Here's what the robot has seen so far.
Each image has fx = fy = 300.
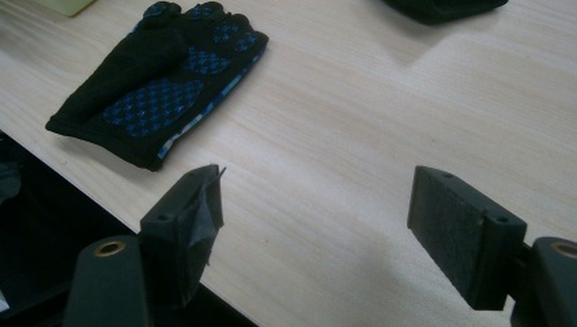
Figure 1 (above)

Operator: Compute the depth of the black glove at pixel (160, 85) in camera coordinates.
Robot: approx. 164 mm
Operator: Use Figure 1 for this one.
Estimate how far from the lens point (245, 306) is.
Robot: approx. 119 mm
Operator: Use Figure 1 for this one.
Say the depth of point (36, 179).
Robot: approx. 266 mm
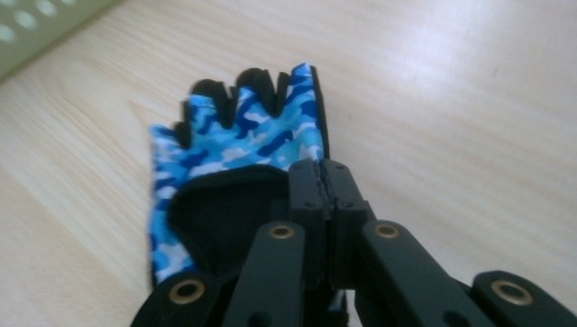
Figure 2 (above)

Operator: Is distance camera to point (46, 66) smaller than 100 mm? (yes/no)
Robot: no
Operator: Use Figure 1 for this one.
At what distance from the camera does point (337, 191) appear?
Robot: approx. 139 mm
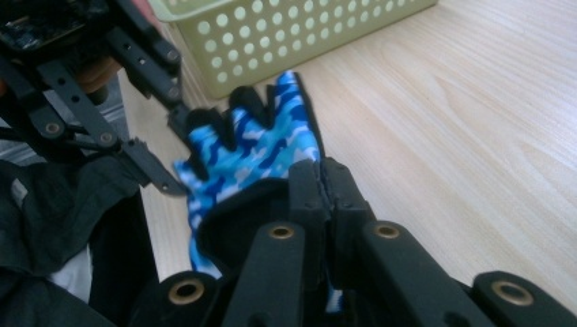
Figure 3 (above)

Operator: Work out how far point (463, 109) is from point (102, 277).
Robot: approx. 354 mm
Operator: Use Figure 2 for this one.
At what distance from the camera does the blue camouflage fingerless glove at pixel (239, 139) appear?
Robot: approx. 152 mm
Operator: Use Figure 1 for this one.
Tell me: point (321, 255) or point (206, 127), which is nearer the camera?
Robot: point (321, 255)
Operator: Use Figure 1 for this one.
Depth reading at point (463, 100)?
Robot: approx. 159 mm
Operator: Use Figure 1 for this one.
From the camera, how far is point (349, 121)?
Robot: approx. 157 mm
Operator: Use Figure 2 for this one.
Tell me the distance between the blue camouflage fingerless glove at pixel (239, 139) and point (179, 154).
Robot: approx. 30 mm
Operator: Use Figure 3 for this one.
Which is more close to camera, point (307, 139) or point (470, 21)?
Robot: point (307, 139)
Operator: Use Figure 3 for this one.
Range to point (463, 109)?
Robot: approx. 230 mm
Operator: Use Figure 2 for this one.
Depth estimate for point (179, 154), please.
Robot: approx. 145 mm
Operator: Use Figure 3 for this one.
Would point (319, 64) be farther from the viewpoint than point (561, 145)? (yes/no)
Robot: yes
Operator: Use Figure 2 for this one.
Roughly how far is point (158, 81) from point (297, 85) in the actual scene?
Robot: approx. 93 mm
